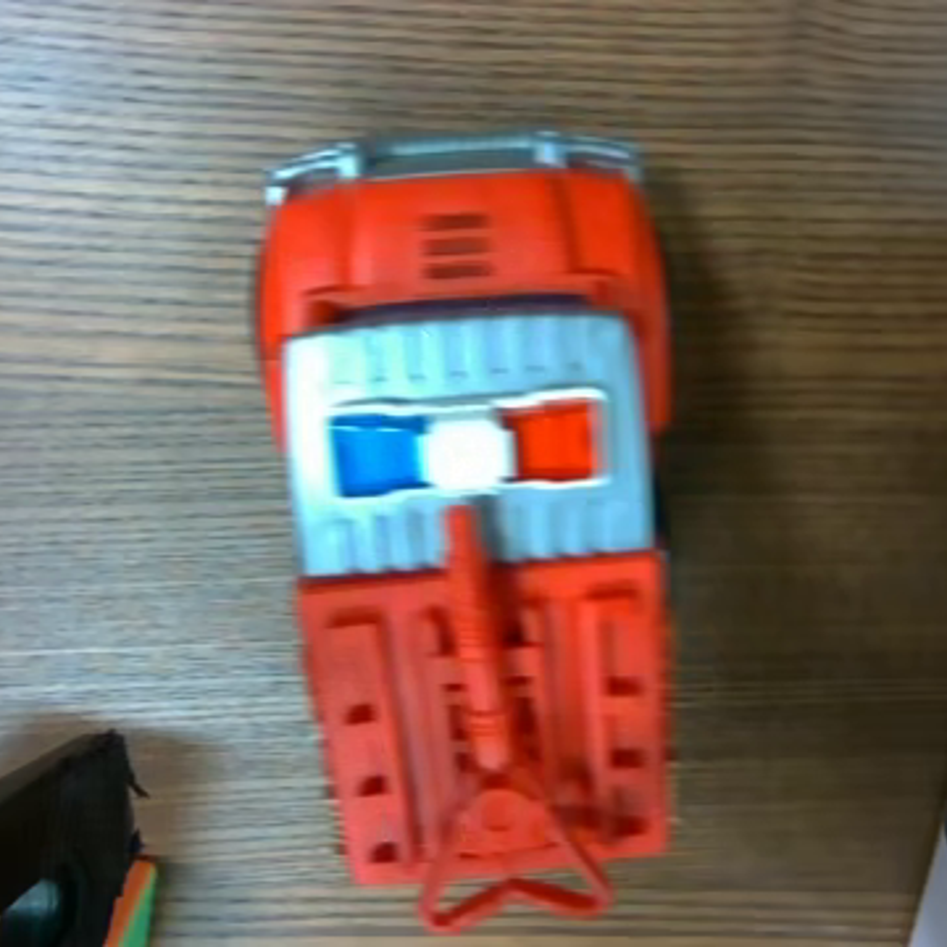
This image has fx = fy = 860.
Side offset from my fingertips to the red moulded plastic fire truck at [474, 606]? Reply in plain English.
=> Just about 0.3 inches to the left.
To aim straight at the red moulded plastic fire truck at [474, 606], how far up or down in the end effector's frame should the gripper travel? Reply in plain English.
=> The red moulded plastic fire truck at [474, 606] is 0.5 inches up.
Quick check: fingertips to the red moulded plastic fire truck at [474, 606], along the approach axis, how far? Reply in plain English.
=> The red moulded plastic fire truck at [474, 606]: 0.5 inches.
